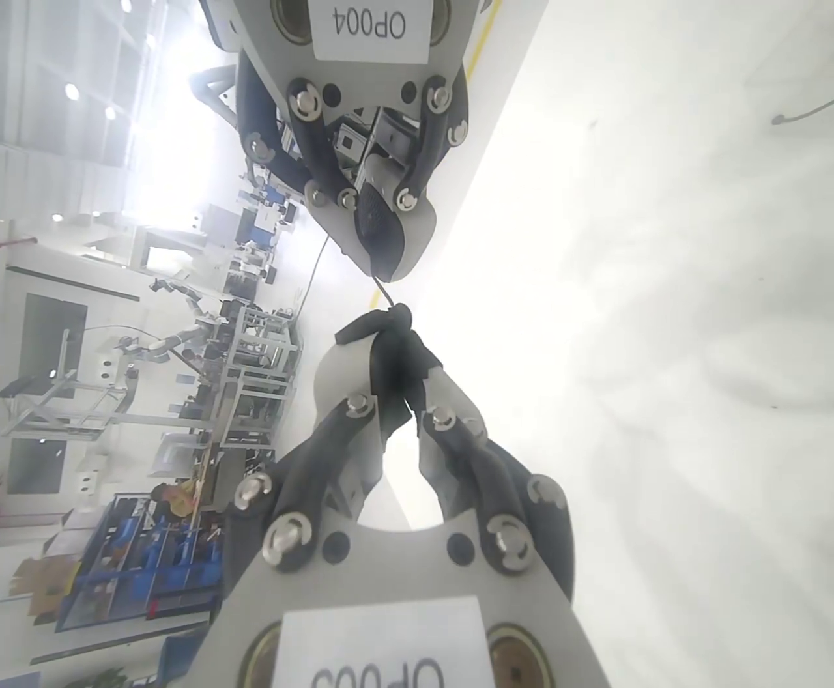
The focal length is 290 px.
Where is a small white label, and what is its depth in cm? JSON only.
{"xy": [348, 29], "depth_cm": 8.1}
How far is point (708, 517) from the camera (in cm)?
17.8
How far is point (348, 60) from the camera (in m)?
0.086
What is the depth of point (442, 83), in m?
0.096
